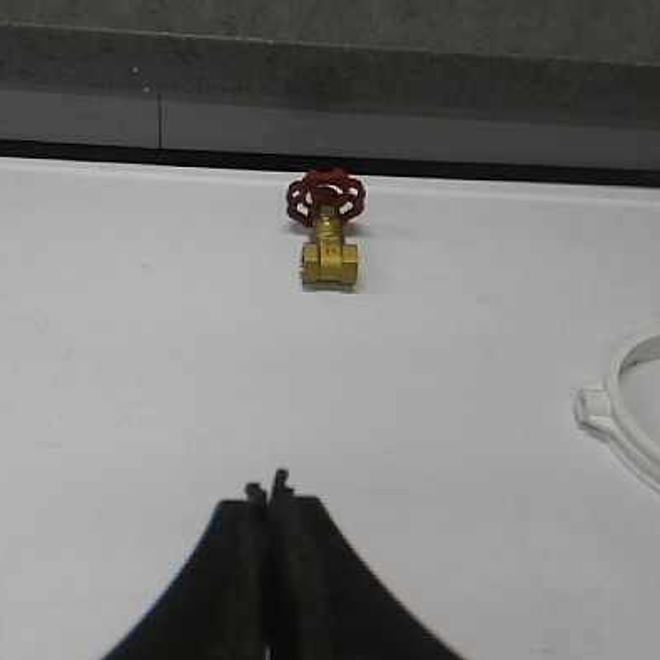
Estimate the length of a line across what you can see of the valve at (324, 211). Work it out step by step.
True size ≈ 7.5 cm
Endpoints: (321, 287), (327, 170)
Apparent size = √((327 - 321)² + (287 - 170)²) = 117 px
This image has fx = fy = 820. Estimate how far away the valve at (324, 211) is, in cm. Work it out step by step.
Depth = focal length · true size / apparent size = 820 · 7.5 / 117 = 52.6 cm
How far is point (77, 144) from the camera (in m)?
0.59
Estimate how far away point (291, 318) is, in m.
0.49
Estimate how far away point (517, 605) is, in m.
0.36
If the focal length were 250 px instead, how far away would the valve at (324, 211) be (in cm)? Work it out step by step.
Depth = focal length · true size / apparent size = 250 · 7.5 / 117 = 16.0 cm
